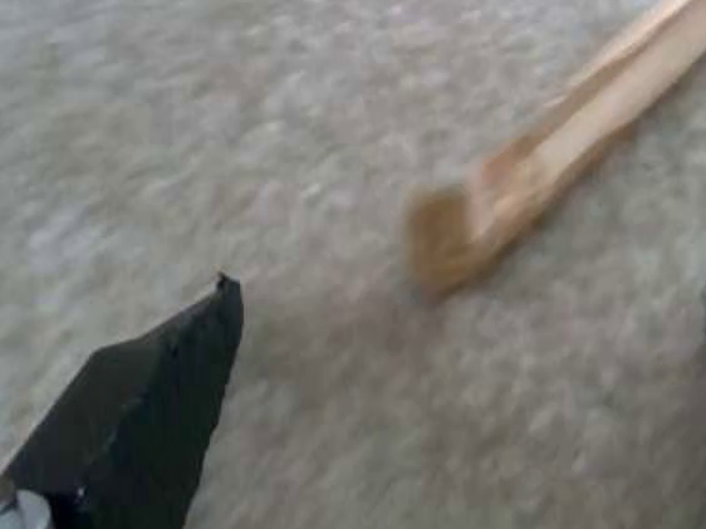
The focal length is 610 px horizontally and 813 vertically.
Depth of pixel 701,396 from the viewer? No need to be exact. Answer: Close to 11cm.
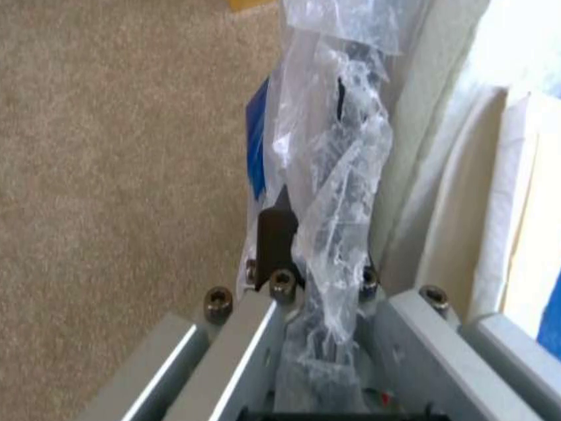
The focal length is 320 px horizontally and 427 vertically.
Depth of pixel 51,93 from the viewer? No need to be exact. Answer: Close to 43cm.
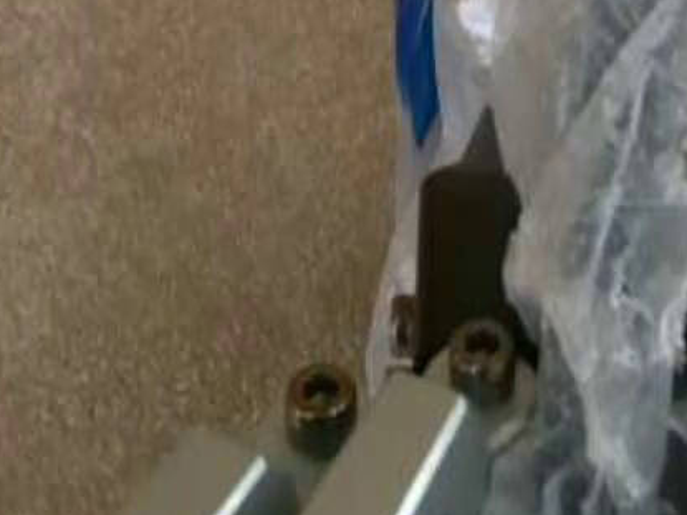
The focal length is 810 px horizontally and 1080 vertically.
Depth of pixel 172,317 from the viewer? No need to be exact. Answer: Close to 41cm.
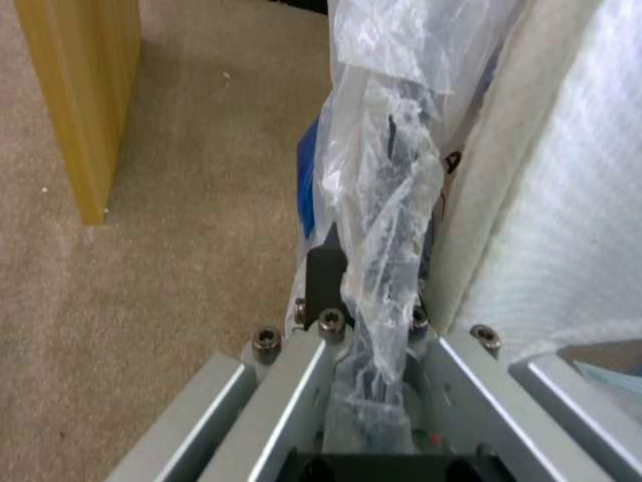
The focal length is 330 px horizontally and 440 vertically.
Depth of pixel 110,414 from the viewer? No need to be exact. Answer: Close to 39cm.
